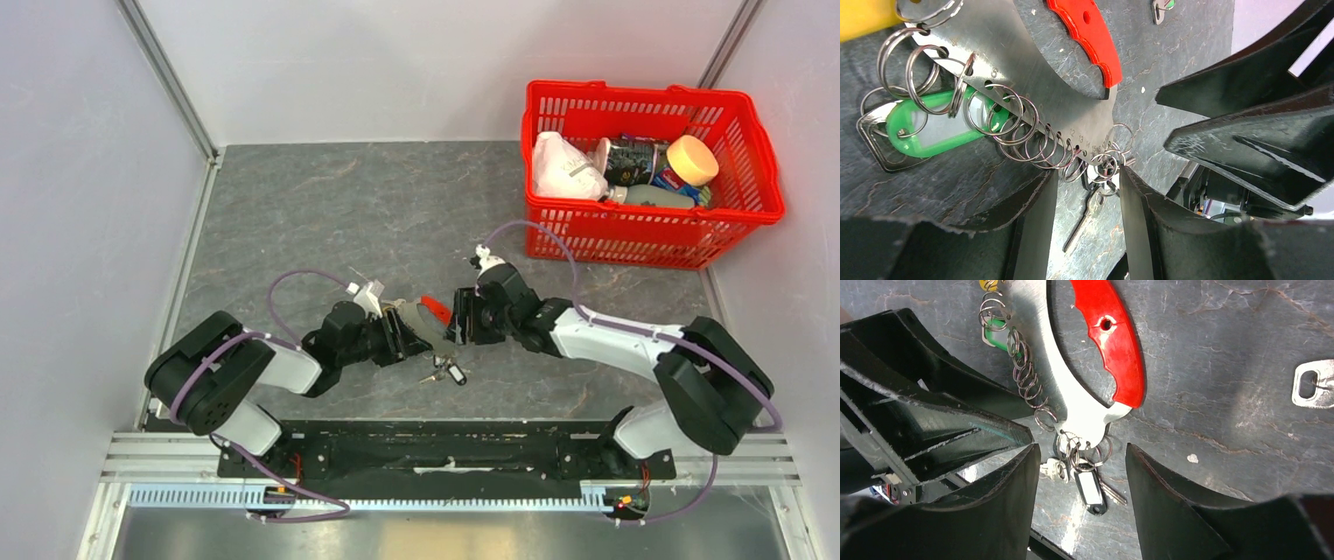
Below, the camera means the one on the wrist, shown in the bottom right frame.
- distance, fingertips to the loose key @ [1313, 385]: 0.13 metres.
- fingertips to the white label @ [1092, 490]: 0.08 metres.
